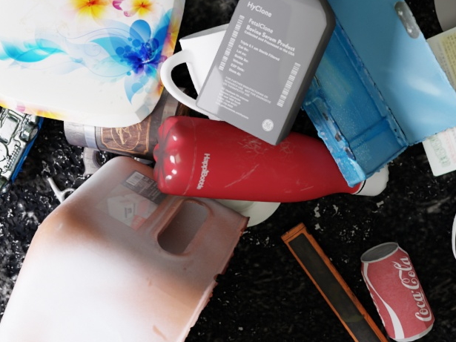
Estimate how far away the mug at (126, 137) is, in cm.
70.0
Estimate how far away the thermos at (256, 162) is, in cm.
66.3
